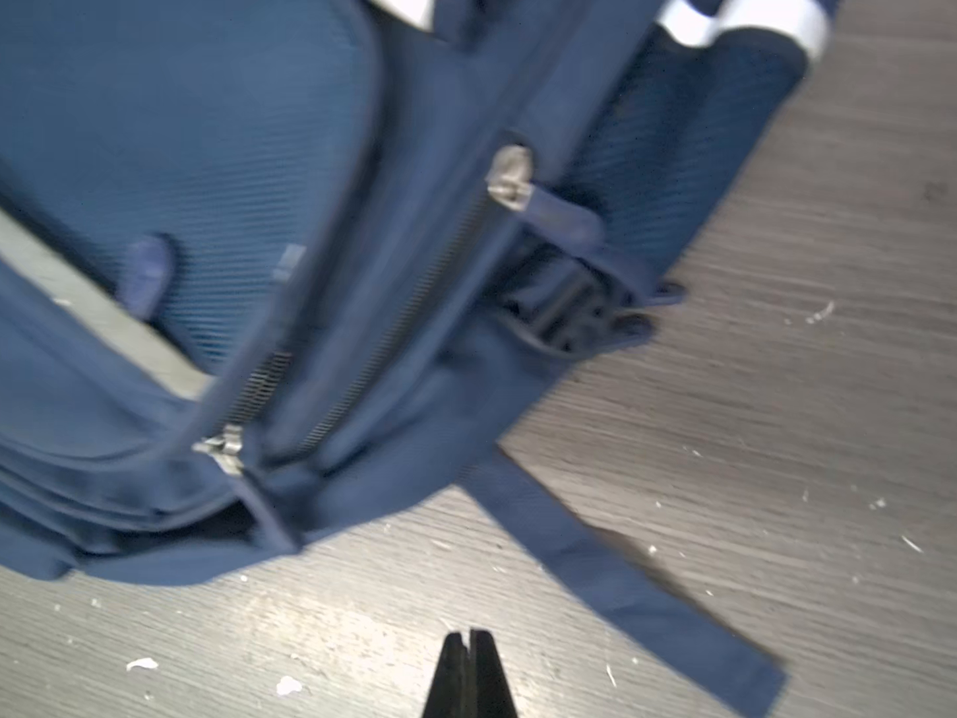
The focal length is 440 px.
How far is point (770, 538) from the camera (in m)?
0.172
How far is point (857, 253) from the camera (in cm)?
17.2
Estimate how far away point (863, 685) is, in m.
0.165
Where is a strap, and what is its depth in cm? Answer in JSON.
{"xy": [697, 647], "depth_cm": 17.4}
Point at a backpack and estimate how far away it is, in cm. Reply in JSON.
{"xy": [253, 243], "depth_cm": 12.1}
